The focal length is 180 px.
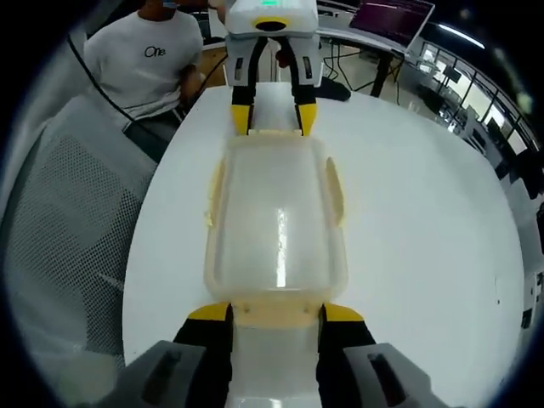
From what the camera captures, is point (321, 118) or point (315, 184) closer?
point (315, 184)

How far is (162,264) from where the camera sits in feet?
0.46

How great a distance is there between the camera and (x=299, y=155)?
0.19 m

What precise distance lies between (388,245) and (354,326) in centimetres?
11.0

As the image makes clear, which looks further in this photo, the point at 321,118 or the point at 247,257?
the point at 321,118

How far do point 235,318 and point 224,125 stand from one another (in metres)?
0.24

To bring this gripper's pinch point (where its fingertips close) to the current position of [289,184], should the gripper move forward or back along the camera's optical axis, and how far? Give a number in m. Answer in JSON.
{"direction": "forward", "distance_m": 0.039}

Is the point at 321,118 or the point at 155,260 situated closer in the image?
the point at 155,260

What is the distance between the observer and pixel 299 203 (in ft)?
0.50

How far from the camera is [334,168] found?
0.562ft

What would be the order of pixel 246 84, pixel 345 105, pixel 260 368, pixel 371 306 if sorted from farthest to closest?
1. pixel 345 105
2. pixel 246 84
3. pixel 371 306
4. pixel 260 368

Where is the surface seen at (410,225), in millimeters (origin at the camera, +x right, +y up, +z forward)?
(156, -12, 160)

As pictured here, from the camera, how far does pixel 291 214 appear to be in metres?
0.15

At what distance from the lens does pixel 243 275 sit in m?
0.13

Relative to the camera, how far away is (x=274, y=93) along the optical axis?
0.911 ft

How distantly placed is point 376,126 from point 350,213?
19.5cm

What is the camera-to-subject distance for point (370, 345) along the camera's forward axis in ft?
0.17

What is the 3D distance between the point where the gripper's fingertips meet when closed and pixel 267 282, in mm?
16

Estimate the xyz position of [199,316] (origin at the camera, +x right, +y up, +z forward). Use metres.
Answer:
(-0.041, -0.057, 0.083)

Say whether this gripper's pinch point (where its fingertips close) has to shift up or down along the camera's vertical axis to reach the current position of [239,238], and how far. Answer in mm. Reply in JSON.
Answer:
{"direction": "up", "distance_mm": 37}

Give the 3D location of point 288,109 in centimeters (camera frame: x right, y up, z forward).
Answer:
(2.5, 16.9, 24.9)

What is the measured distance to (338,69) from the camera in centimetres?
172.1

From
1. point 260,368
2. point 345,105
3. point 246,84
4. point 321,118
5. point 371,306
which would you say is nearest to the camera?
point 260,368

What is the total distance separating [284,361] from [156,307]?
120mm

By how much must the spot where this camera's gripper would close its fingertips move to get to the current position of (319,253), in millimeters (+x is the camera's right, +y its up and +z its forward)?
(28, 23, 17)

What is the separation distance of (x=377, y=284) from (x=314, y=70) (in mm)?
220

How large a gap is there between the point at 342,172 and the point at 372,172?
0.145ft
